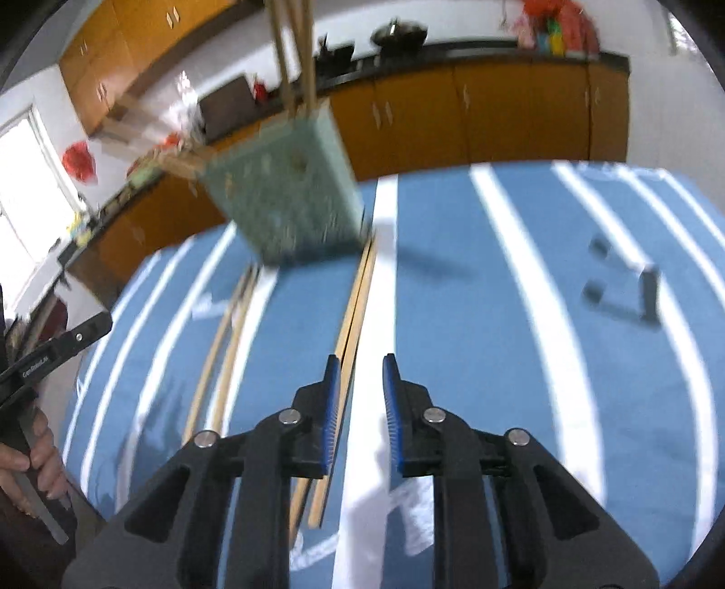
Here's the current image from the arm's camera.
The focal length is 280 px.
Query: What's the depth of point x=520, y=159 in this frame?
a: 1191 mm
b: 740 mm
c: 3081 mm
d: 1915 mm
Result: a
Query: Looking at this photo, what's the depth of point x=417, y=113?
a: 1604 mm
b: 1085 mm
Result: b
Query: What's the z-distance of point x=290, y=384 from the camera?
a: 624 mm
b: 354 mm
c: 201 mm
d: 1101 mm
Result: c
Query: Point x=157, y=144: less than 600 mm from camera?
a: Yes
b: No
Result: b
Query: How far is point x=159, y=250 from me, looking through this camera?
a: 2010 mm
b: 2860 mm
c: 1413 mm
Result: c
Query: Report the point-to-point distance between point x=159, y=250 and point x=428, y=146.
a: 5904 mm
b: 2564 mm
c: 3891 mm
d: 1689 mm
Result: d
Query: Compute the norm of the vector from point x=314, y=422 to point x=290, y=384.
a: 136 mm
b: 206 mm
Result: a
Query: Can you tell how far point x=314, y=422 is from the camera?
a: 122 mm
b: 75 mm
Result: b
